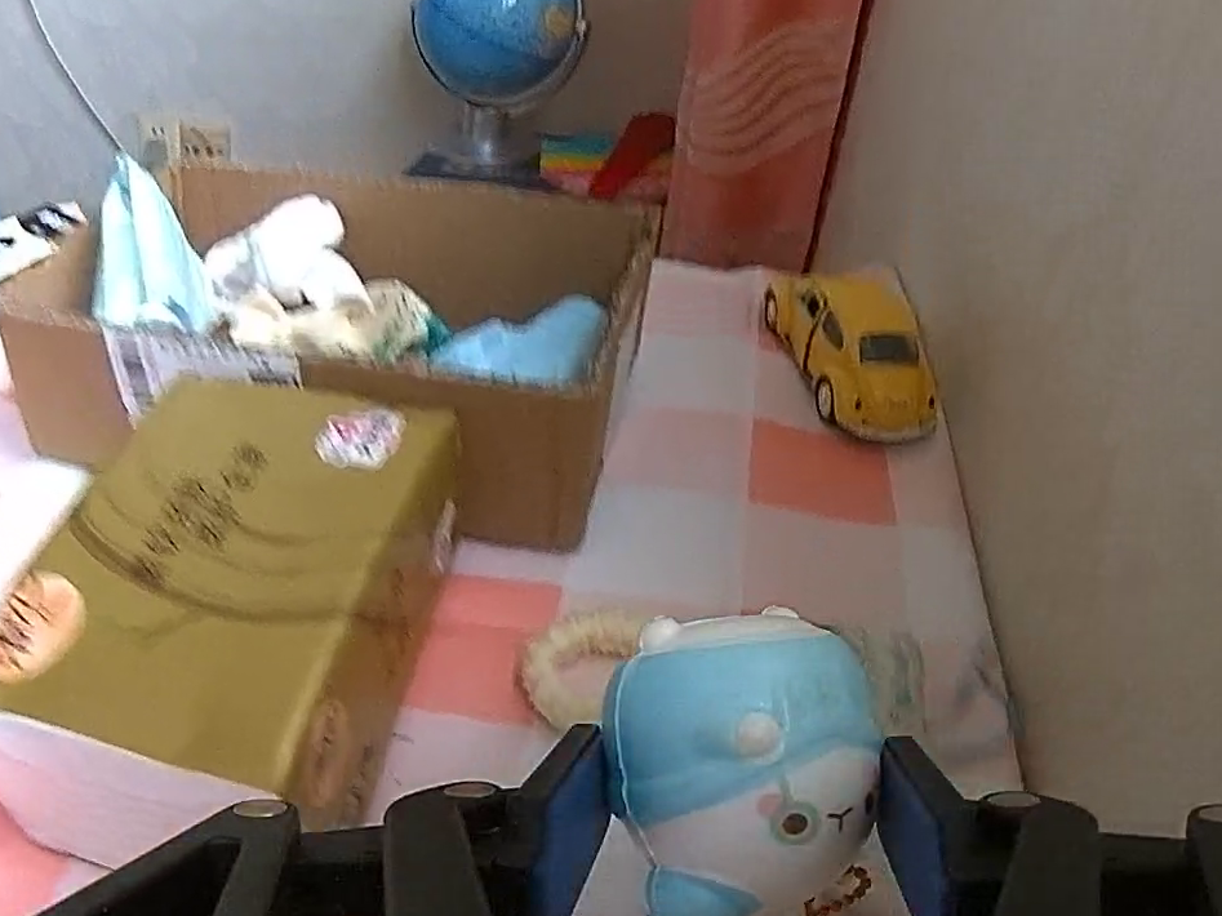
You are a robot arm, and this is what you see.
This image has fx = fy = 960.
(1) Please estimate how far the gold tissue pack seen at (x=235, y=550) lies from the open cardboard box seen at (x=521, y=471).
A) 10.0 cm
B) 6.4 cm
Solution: A) 10.0 cm
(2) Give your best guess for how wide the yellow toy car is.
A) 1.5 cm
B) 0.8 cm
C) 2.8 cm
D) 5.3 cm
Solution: D) 5.3 cm
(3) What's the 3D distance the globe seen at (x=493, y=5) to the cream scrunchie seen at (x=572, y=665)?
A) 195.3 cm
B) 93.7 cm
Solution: B) 93.7 cm
